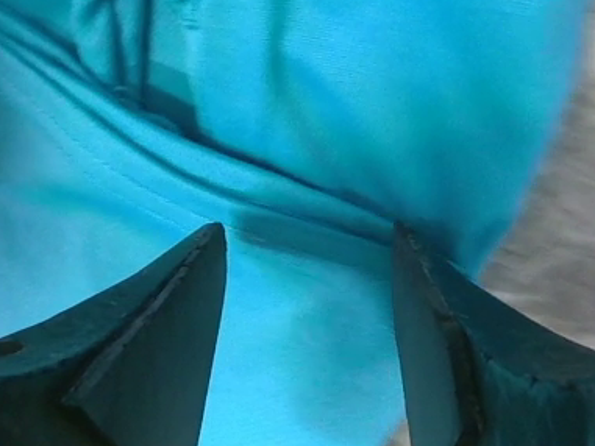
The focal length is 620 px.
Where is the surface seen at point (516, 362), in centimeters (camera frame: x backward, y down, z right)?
(-7.0, 1.6, 2.5)

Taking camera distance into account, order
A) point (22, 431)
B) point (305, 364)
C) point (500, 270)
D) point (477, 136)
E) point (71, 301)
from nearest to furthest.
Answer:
point (22, 431), point (477, 136), point (500, 270), point (305, 364), point (71, 301)

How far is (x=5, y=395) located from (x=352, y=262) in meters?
0.11

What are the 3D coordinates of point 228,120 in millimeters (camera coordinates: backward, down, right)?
(-148, -25, -17)

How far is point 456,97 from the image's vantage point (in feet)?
0.40

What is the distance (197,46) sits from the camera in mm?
138

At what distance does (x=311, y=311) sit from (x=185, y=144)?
0.05m

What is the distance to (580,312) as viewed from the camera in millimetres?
144

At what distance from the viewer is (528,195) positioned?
0.14 m

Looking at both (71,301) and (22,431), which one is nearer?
(22,431)

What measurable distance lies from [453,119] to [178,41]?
3.02 inches

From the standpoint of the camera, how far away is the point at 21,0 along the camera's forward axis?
0.17m

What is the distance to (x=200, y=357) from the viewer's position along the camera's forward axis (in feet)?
0.41

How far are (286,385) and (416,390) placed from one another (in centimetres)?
7.1

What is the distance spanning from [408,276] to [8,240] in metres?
0.14

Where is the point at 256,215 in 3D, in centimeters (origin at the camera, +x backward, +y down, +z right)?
(-15.4, -0.2, -1.0)

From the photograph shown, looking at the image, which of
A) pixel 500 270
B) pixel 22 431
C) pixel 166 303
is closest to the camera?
pixel 22 431

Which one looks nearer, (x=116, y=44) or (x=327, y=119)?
(x=327, y=119)

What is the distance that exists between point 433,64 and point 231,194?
0.202 feet

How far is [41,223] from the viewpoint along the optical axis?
0.20m

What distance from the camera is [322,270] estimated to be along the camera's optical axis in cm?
15.6

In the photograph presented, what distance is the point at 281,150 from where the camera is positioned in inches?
5.76

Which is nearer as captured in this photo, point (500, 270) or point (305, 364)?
point (500, 270)
